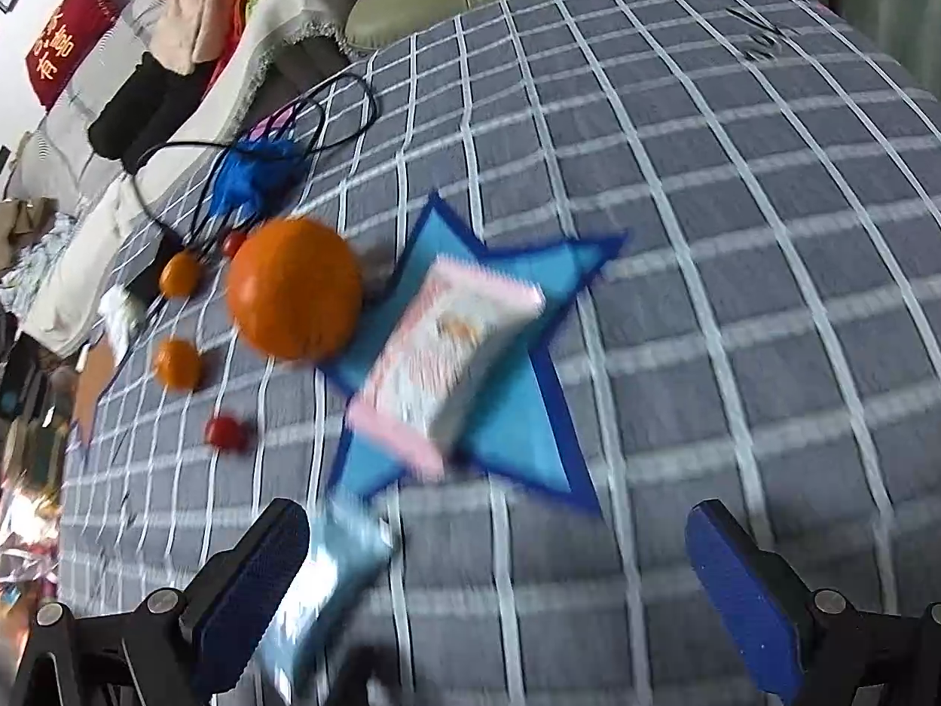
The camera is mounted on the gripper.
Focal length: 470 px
Question: In this photo, which way must the blue packet at pixel (350, 546) travel vertically to reach the star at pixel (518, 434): up or down?
Answer: up

Question: Would a person carrying the star over to the blue packet at pixel (350, 546) have to move it toward the right or the left side of the photo?
Answer: left

Question: Camera directions only: what left/right, up/down and forward/back move takes the pink packet at pixel (413, 403) to the blue packet at pixel (350, 546)? Use cm.
Answer: left: 2.5; down: 5.4; back: 0.6

